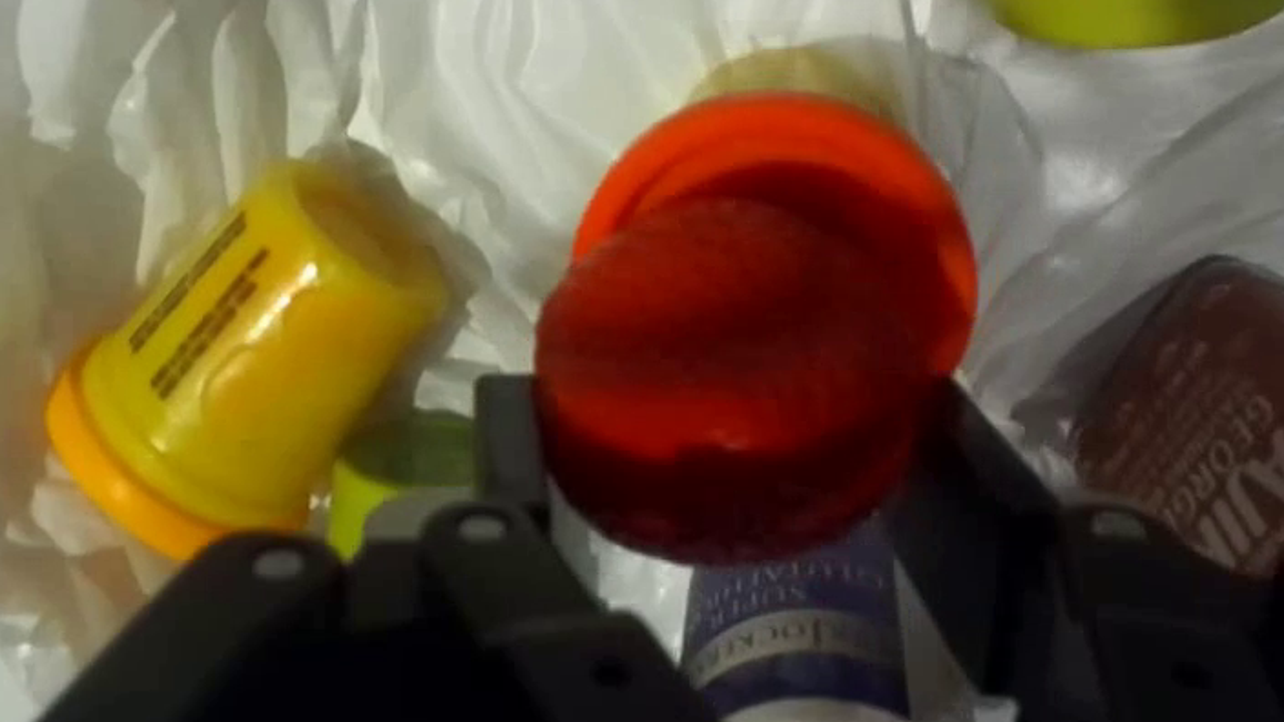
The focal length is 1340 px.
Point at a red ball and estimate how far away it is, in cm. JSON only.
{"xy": [734, 371], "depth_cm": 14.3}
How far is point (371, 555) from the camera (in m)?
0.13
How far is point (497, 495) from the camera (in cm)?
13.2
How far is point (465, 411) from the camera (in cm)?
24.2
